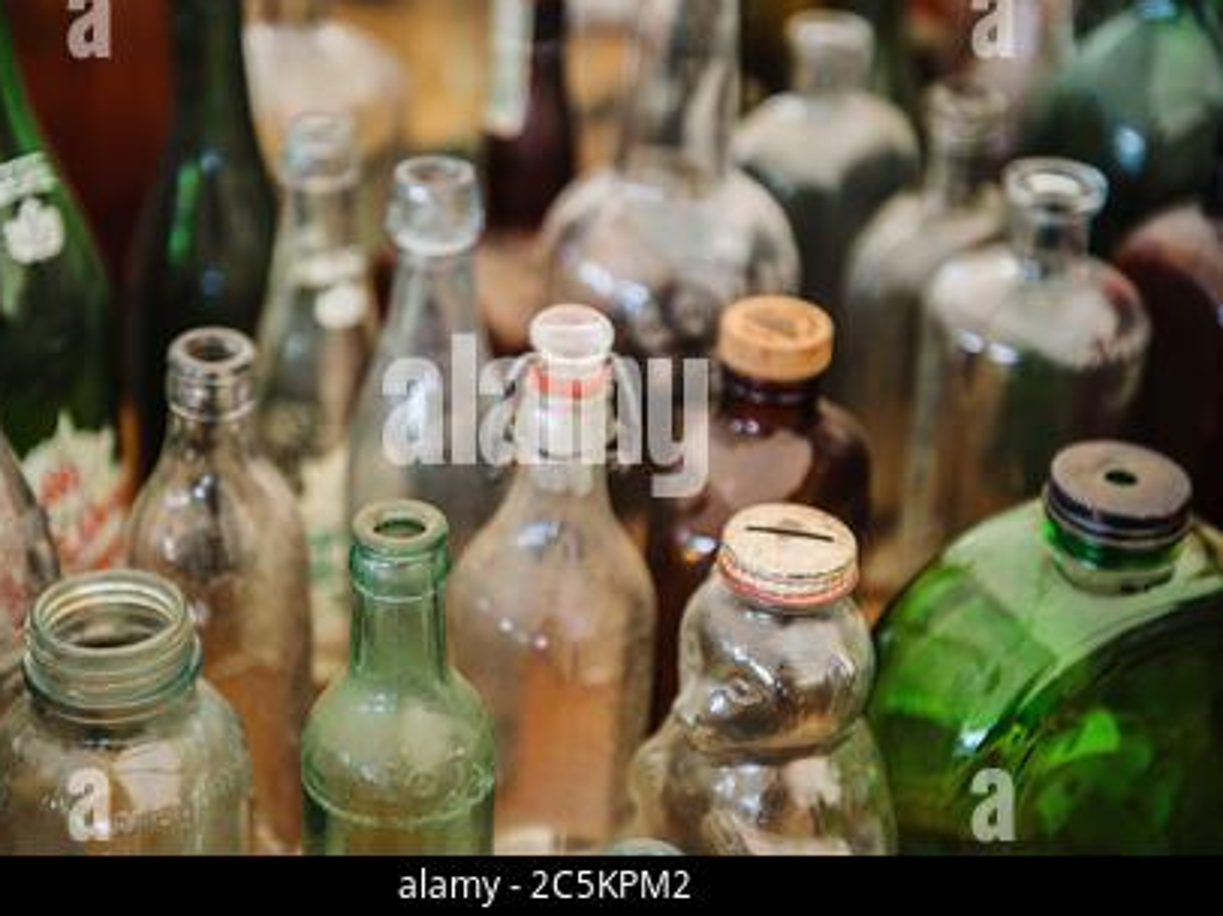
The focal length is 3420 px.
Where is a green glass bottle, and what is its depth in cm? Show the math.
Pixel: (399, 709)
Edges: (399, 504), (399, 854)
Span in pixels = 854 - 504 = 350 px
Physical span ≈ 10.3 cm
Depth = focal length · physical span / span in pixels = 3420 · 10.3 / 350 = 100.6 cm
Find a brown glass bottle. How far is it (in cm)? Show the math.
Pixel: (757, 456)
Edges: (655, 712), (820, 311)
Span in pixels = √((820 - 655)² + (712 - 311)²) = 434 px
Physical span ≈ 14.1 cm
Depth = focal length · physical span / span in pixels = 3420 · 14.1 / 434 = 111.1 cm
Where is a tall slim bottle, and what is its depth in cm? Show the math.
Pixel: (320, 357)
Edges: (314, 116), (320, 682)
Span in pixels = √((320 - 314)² + (682 - 116)²) = 566 px
Physical span ≈ 20.3 cm
Depth = focal length · physical span / span in pixels = 3420 · 20.3 / 566 = 122.7 cm
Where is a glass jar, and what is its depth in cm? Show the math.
Pixel: (772, 703)
Edges: (754, 854), (793, 507)
Span in pixels = √((793 - 754)² + (854 - 507)²) = 349 px
Physical span ≈ 10.2 cm
Depth = focal length · physical span / span in pixels = 3420 · 10.2 / 349 = 100.0 cm
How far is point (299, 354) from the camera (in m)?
1.236
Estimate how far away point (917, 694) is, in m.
1.085
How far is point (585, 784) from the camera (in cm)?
110.7
